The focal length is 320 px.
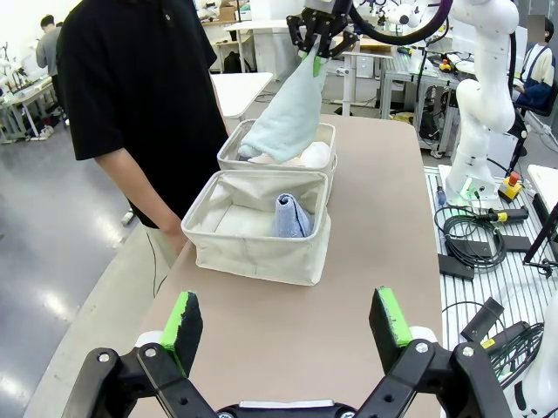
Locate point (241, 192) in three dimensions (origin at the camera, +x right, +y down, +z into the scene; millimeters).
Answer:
(-89, -50, 768)

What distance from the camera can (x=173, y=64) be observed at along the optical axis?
2.130 feet

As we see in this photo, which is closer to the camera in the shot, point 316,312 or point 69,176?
point 316,312

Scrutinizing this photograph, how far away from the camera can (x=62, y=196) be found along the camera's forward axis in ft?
8.28

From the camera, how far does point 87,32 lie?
48.6cm

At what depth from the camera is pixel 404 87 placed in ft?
8.45

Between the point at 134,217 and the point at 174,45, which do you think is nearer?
the point at 174,45

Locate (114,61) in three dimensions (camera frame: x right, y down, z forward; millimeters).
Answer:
(-339, -315, 544)

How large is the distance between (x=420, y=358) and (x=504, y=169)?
2551 millimetres

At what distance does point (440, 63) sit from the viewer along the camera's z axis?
2.07 meters

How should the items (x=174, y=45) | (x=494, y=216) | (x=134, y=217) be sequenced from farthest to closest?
(x=134, y=217) > (x=494, y=216) > (x=174, y=45)

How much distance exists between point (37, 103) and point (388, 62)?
5009mm

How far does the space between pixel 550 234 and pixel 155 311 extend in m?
1.03

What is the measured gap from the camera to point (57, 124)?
3.92 metres

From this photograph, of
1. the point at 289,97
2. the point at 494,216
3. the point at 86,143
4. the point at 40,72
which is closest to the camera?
the point at 289,97

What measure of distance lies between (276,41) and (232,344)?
4022 millimetres

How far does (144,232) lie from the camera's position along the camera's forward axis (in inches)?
82.39

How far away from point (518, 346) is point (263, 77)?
5.446 feet

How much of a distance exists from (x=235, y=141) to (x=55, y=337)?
5.458 feet

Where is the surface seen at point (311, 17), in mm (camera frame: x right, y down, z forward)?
(56, -322, 453)

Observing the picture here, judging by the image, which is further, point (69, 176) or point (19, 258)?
point (69, 176)

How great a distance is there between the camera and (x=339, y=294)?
24.19 inches

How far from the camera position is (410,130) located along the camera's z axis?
3.562ft
